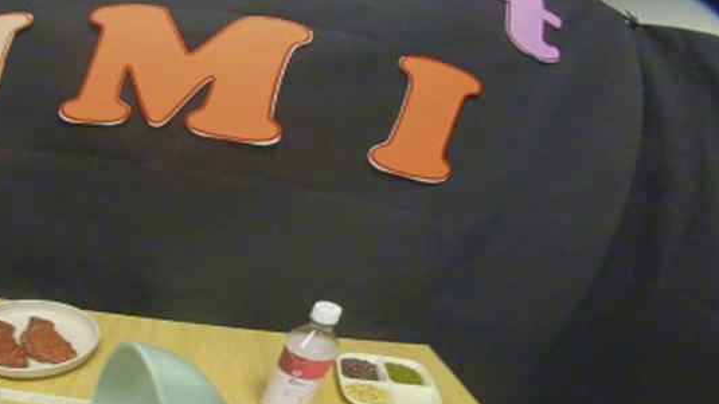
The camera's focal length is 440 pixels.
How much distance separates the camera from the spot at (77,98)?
54.5 centimetres
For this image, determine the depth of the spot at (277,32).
61.8 centimetres
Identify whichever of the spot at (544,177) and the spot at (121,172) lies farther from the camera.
the spot at (544,177)
